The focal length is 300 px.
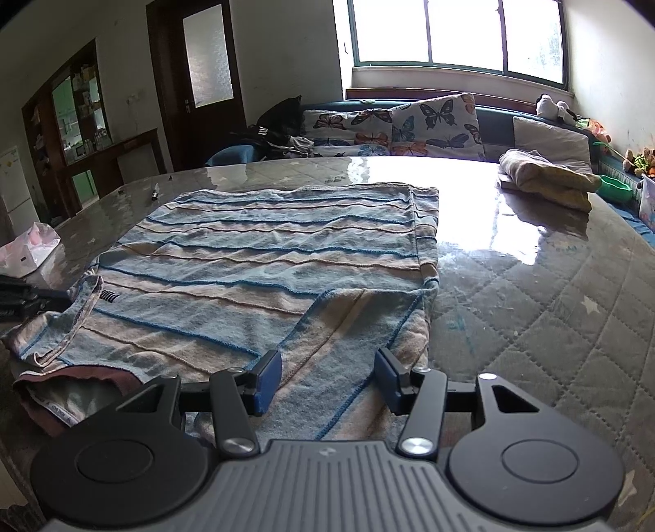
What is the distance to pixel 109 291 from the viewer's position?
0.886 feet

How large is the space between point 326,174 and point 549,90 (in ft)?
9.36

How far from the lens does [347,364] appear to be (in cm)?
17.4

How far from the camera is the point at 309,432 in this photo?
0.14 meters

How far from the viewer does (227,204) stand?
44.0 cm

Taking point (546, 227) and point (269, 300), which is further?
point (546, 227)

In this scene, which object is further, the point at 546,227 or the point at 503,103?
the point at 503,103

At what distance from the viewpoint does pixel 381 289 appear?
0.687 ft

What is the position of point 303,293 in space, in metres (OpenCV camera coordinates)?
(-0.018, 0.008, 0.235)

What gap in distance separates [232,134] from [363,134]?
83.3 cm

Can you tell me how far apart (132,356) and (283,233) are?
0.21 meters

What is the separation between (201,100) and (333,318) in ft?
10.12

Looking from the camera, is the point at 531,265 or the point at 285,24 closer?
the point at 531,265

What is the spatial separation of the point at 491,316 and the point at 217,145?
9.225ft

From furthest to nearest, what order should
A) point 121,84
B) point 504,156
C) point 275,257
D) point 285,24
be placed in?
point 121,84
point 285,24
point 504,156
point 275,257

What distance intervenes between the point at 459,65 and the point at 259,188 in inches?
107.45

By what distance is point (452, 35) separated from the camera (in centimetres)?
189.1

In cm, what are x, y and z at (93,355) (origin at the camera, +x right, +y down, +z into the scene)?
(-19.3, 6.0, 19.2)

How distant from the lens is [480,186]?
415 millimetres

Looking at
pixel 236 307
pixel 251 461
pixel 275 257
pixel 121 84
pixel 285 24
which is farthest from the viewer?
pixel 121 84

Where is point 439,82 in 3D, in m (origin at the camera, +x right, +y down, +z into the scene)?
(0.968, -1.732, 2.084)

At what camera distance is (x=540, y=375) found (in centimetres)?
15.2

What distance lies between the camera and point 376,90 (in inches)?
78.95
